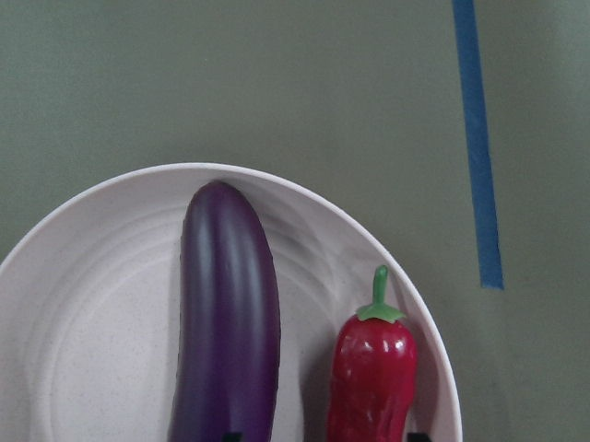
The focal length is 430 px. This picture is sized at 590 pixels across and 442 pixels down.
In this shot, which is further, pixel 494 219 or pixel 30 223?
pixel 30 223

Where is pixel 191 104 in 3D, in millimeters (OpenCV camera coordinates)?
(-55, -63, 226)

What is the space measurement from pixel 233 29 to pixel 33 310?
172 millimetres

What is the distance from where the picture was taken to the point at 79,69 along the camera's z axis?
0.237 meters

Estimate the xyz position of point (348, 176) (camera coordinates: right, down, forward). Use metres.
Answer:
(0.026, -0.023, 0.212)

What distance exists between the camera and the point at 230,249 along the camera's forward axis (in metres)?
0.178

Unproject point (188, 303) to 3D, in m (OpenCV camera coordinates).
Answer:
(-0.045, 0.034, 0.182)

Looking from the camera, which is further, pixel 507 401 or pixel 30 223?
pixel 30 223

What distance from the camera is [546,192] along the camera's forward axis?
200 mm

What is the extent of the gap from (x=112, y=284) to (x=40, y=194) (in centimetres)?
7.0

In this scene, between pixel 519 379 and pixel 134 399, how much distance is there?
18.2 centimetres

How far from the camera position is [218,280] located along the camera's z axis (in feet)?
0.576

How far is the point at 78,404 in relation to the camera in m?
0.210

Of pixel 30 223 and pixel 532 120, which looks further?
pixel 30 223

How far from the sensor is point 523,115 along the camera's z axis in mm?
204

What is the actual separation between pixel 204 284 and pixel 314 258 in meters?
0.053

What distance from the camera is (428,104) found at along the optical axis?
210mm

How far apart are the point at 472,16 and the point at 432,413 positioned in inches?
7.39

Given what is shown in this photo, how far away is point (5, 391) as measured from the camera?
0.200 meters

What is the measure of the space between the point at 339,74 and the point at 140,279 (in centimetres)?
14.4

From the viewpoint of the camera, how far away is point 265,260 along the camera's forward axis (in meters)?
0.185
